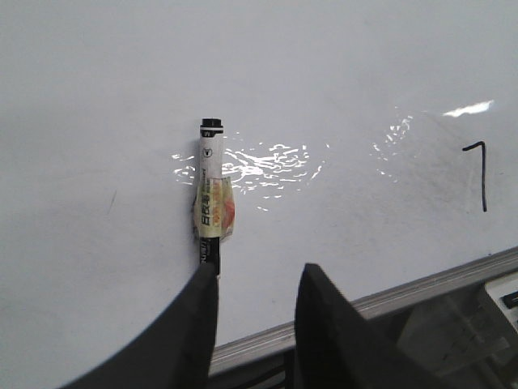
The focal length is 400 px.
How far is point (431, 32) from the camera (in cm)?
32.6
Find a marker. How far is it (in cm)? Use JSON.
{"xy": [211, 129], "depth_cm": 25.8}
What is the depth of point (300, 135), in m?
0.31
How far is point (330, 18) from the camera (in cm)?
30.5
